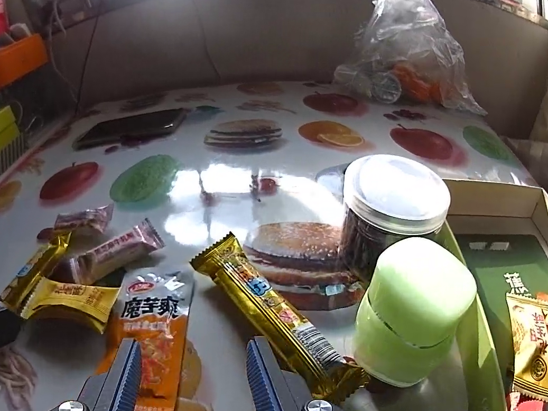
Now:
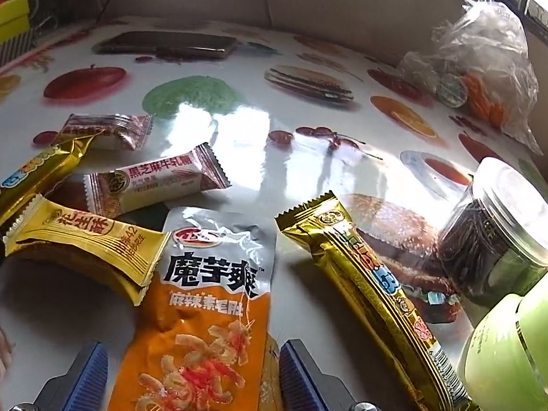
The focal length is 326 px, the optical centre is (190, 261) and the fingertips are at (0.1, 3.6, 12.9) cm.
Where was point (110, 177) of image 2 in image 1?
[85, 258]
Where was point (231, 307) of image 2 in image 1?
[159, 325]
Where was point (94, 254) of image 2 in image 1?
[74, 307]
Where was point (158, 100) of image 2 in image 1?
[121, 186]
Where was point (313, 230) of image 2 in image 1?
[212, 264]
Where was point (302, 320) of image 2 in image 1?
[210, 326]
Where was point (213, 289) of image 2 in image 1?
[148, 316]
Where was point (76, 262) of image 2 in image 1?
[66, 314]
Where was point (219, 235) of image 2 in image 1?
[154, 283]
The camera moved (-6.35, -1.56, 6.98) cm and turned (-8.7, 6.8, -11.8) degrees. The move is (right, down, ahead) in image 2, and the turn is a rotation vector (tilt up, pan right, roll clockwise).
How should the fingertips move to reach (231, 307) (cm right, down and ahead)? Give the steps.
Match in image 1: (159, 325)
Lens distortion: small
Corrected for the turn = (159, 325) rotated by (8.7, -6.8, 11.8) degrees = (113, 264)
Disparity in x = 113 - 231 = -118 px
Pixels from centre = 113 - 190 = -77 px
Depth = (focal length × move right - pixels from centre × move ahead) / disparity = (326 × (-6.35) - (-77) × 6.98) / (-118) = (-2070.1 - (-537.46)) / (-118) = -1532.64 / (-118) = 13.0 cm
Right of the camera = (x - centre x) × depth / focal length = (231 - 190) × 13.0 / 326 = 1.6 cm
Down from the camera = (y - centre y) × depth / focal length = (307 - 261) × 13.0 / 326 = 1.8 cm
Offset = (right, down, depth) - fingertips = (1.6, 1.8, 13.0) - (0.1, 3.6, 12.9) = (1.5, -1.8, 0.1) cm
Would the fingertips close on that exact spot? maybe
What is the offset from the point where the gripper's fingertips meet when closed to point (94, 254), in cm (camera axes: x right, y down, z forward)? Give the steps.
Match in image 1: (74, 307)
Lens distortion: too large to triangulate
Depth ≈ 12.5 cm
Right of the camera = (x - centre x) × depth / focal length = (94 - 190) × 12.5 / 326 = -3.7 cm
Down from the camera = (y - centre y) × depth / focal length = (254 - 261) × 12.5 / 326 = -0.3 cm
Offset = (right, down, depth) - fingertips = (-3.7, -0.3, 12.5) - (0.1, 3.6, 12.9) = (-3.8, -3.9, -0.4) cm
Would the fingertips close on that exact spot? no
